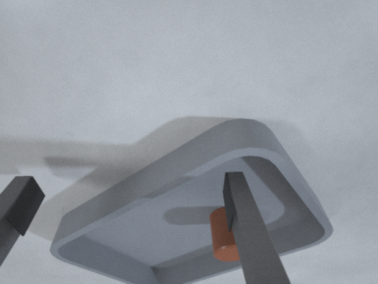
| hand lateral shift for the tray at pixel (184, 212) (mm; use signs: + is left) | -30 |
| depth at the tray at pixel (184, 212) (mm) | 190 |
